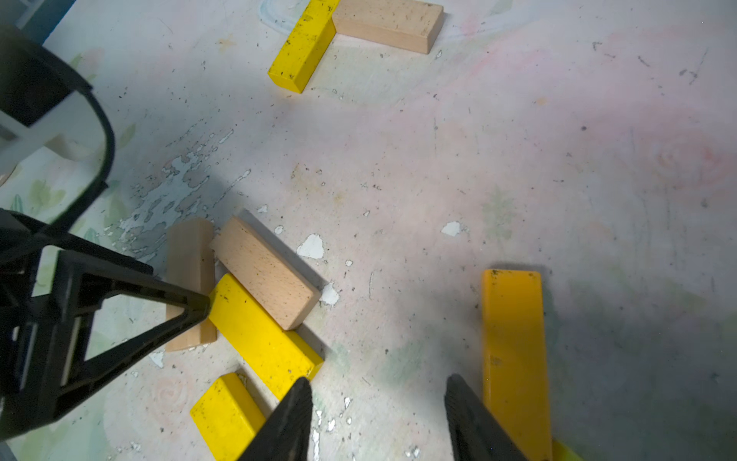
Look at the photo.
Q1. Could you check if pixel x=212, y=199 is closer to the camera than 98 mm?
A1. no

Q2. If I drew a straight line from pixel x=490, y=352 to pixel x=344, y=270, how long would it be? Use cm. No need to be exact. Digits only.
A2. 10

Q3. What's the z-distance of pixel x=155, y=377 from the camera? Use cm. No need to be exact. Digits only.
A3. 19

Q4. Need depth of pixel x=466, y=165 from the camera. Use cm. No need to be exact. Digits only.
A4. 18

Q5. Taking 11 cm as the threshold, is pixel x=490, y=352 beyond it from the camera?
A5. yes

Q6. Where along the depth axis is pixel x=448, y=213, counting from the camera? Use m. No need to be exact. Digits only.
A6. 0.18

